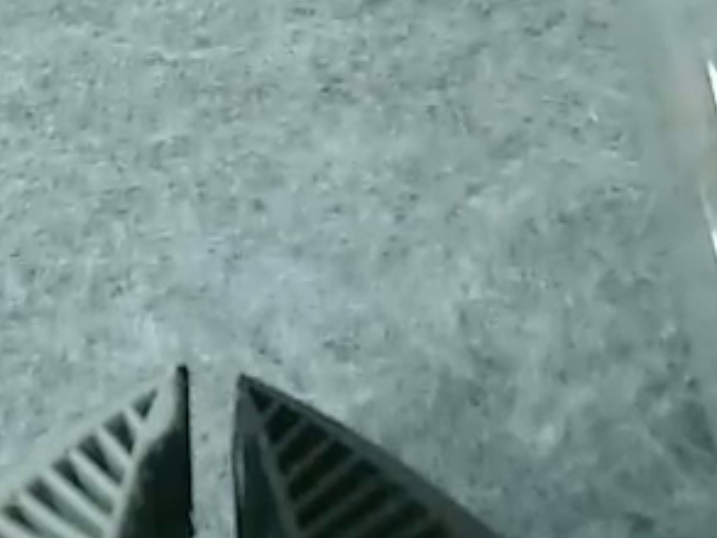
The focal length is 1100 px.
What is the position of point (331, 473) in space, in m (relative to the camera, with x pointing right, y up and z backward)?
(-0.003, -0.021, -0.112)

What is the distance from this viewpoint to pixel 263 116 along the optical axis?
229mm

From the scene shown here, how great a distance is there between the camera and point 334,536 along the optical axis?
0.334 feet

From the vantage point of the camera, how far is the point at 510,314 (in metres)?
0.198

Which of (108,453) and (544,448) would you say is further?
(544,448)

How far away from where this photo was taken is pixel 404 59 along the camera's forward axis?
230 mm

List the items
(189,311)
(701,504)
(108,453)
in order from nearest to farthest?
1. (108,453)
2. (701,504)
3. (189,311)

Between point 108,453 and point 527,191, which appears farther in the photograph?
point 527,191

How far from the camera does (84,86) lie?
241mm

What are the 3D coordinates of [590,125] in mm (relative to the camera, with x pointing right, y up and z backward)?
(45, 28, -215)

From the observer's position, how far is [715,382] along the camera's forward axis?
187mm

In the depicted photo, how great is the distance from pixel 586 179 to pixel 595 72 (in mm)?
25

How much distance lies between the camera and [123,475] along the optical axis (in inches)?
4.23

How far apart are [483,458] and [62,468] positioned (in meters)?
0.093

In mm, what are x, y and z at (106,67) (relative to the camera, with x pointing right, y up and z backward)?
(-56, 45, -243)

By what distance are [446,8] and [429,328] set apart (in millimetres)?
75

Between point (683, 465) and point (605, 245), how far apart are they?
4.2 cm

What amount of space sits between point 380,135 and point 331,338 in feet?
0.149

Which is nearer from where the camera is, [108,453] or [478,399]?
[108,453]

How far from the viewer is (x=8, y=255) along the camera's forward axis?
0.222 metres

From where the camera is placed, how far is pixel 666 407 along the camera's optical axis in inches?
7.33

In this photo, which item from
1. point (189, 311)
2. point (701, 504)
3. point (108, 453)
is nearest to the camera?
point (108, 453)
